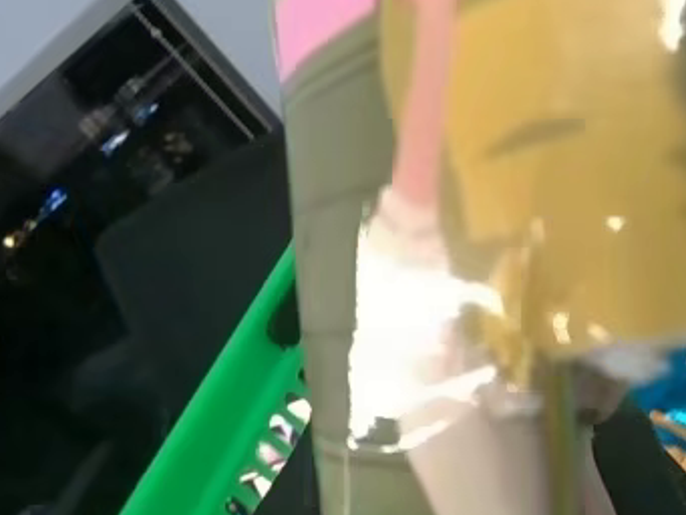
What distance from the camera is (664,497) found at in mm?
70

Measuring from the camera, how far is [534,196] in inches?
2.08

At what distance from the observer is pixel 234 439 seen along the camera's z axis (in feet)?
1.056

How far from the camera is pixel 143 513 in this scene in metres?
0.291

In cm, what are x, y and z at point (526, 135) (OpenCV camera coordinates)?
(1.2, -0.8, 5.3)

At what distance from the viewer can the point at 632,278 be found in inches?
1.99

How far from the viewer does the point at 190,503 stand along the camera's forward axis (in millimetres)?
301

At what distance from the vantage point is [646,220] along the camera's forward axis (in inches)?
1.97

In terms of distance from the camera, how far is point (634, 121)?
0.050 metres

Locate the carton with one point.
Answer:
(453,246)

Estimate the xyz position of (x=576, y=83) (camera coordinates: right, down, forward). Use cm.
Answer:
(1.5, -1.1, 5.1)
